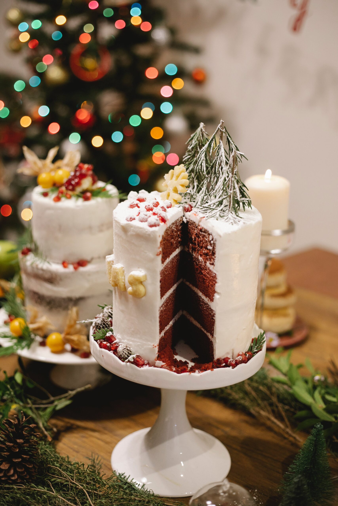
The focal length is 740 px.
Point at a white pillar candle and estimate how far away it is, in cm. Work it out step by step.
Pixel: (270, 205)
Opposite edges: (265, 172), (277, 248)
Apparent size = sqrt((277 - 265)^2 + (248 - 172)^2) = 77 px
Actual size ≈ 10.1 cm
Depth = focal length * actual size / apparent size = 740 * 10.1 / 77 = 97.1 cm
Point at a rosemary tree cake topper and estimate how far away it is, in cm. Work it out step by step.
Pixel: (215, 174)
Opposite edges: (202, 123), (226, 220)
Apparent size = sqrt((226 - 202)^2 + (220 - 123)^2) = 100 px
Actual size ≈ 10.7 cm
Depth = focal length * actual size / apparent size = 740 * 10.7 / 100 = 79.2 cm
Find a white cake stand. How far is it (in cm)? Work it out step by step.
Pixel: (171, 430)
Opposite edges: (166, 495), (181, 374)
Apparent size = sqrt((181 - 166)^2 + (495 - 374)^2) = 122 px
Actual size ≈ 14.1 cm
Depth = focal length * actual size / apparent size = 740 * 14.1 / 122 = 85.5 cm
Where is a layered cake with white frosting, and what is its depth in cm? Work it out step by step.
Pixel: (185, 272)
Opposite edges: (165, 367), (221, 126)
Apparent size = sqrt((221 - 165)^2 + (367 - 126)^2) = 247 px
Actual size ≈ 26.2 cm
Depth = focal length * actual size / apparent size = 740 * 26.2 / 247 = 78.5 cm
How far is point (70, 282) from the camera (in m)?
0.958
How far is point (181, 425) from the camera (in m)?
0.866
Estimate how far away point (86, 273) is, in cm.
95.6
